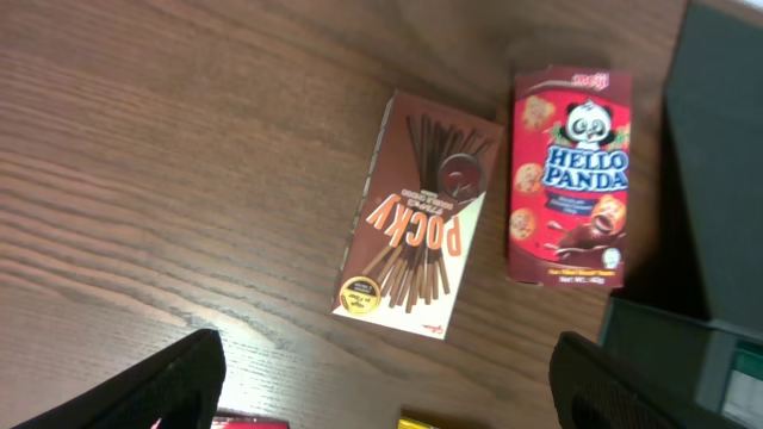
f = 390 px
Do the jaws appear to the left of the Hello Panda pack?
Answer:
yes
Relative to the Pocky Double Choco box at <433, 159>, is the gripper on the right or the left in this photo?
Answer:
left
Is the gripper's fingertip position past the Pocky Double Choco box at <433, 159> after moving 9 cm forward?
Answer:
no
